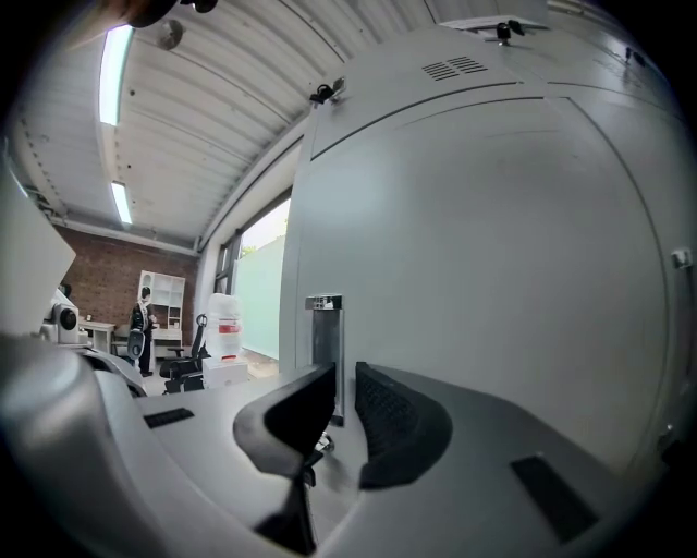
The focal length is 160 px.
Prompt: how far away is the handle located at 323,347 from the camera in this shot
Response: 0.122 m

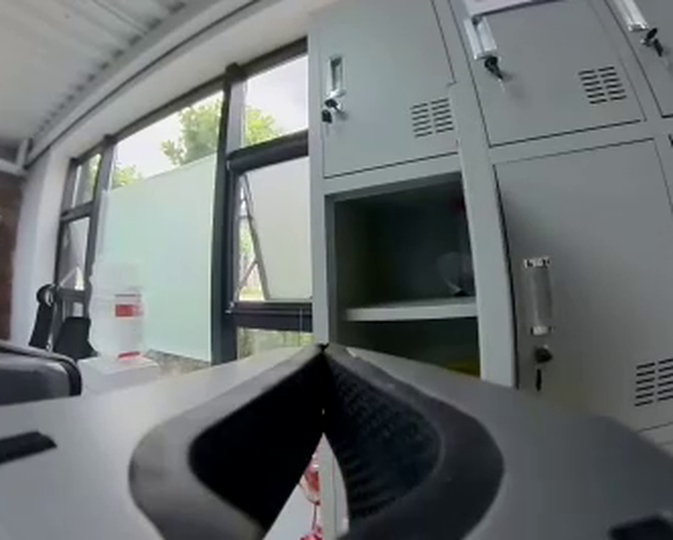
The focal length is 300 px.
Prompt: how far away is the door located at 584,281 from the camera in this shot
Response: 0.363 m

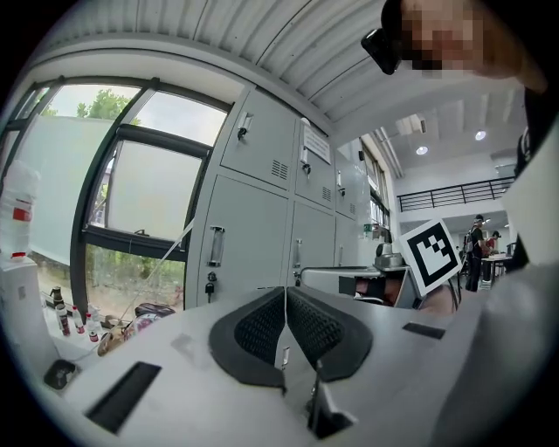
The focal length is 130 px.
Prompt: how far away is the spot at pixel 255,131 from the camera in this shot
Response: 0.426 m

